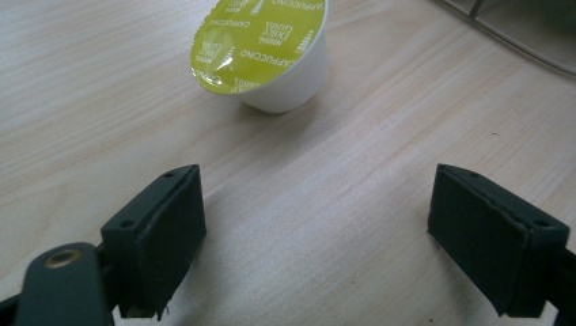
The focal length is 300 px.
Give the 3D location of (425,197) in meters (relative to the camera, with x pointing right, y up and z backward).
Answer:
(0.051, -0.013, -0.110)

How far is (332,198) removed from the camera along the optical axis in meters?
0.110

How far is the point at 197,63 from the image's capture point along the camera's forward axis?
110 millimetres

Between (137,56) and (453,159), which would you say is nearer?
(453,159)

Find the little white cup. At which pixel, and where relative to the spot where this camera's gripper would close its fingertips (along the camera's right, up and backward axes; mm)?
(272, 57), offset (-15, 44, 12)

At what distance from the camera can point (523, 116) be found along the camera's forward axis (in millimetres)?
128

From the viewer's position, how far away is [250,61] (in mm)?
103

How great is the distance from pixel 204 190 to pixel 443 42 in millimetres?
138

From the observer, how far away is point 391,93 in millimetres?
134

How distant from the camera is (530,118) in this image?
127 millimetres

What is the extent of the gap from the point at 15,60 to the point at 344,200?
0.559 ft

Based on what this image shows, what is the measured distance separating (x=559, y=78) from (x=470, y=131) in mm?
59

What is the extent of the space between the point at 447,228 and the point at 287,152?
0.062m

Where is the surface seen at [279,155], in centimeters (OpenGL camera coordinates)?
(-0.4, 0.3, -11.8)

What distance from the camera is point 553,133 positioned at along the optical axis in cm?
12.3

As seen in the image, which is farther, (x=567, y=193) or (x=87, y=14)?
(x=87, y=14)

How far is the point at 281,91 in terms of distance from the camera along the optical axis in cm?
10.7
